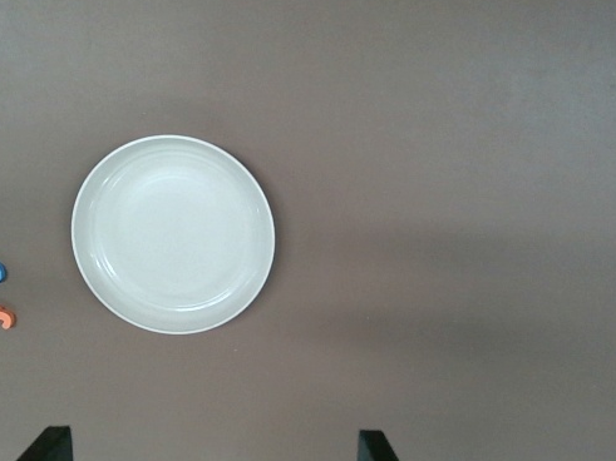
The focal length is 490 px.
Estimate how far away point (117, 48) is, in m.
0.448
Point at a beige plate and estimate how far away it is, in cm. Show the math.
Pixel: (173, 233)
Edges: (72, 234), (275, 234)
Size in pixels = 275 - 72 = 203 px
True size ≈ 19.9 cm
Depth = focal length · true size / size in pixels = 490 · 19.9 / 203 = 48.0 cm
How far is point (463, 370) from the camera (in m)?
0.526
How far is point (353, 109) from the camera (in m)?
0.457
